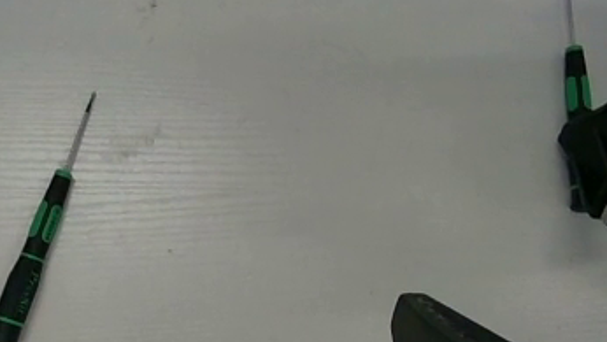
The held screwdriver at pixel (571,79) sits thirty-four centimetres from the gripper's fingertips.
